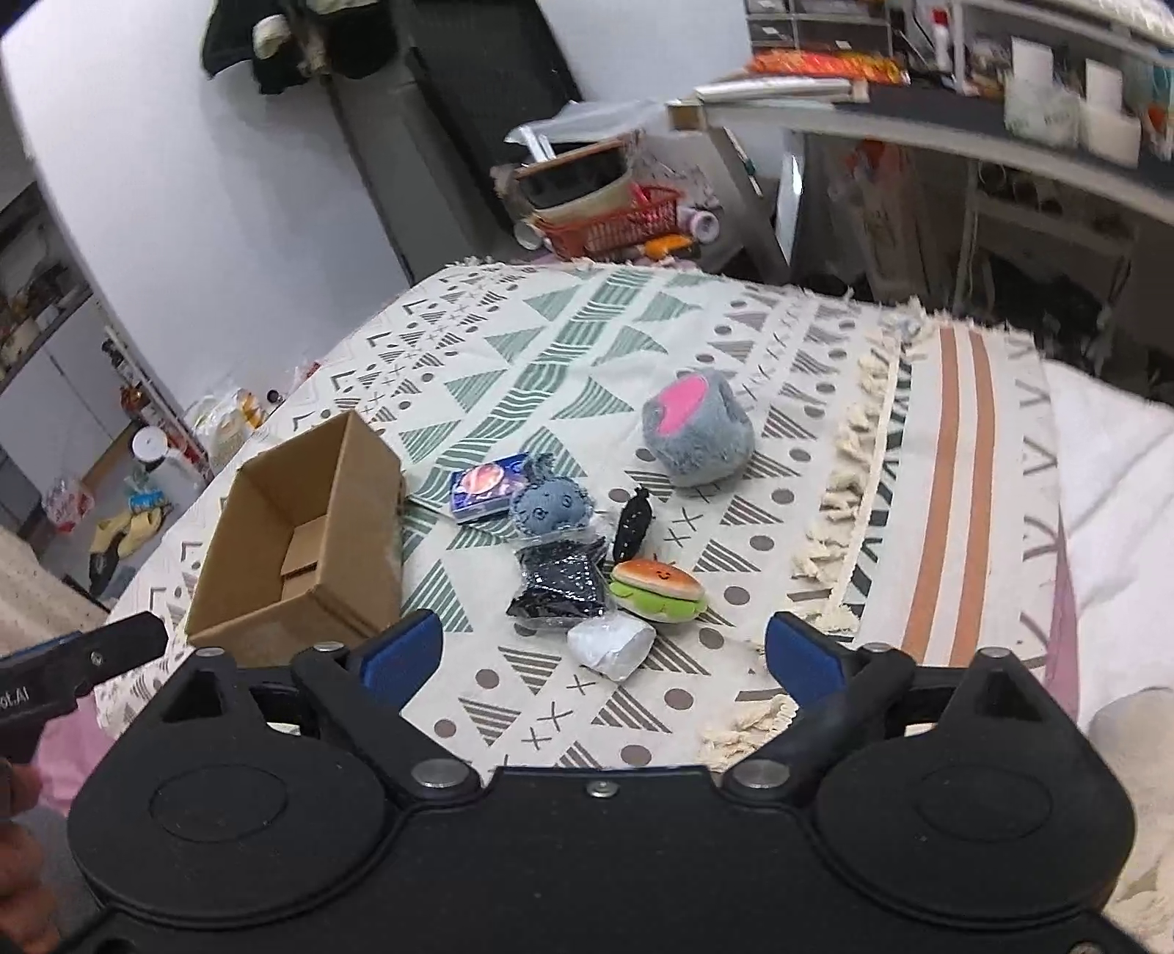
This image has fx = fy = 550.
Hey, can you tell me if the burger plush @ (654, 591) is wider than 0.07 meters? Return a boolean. False
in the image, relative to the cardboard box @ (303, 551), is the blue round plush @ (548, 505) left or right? right
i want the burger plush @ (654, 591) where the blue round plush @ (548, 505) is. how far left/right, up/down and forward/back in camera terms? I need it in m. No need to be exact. left 0.07 / up 0.05 / forward 0.09
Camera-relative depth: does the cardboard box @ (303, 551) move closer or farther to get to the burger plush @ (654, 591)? closer
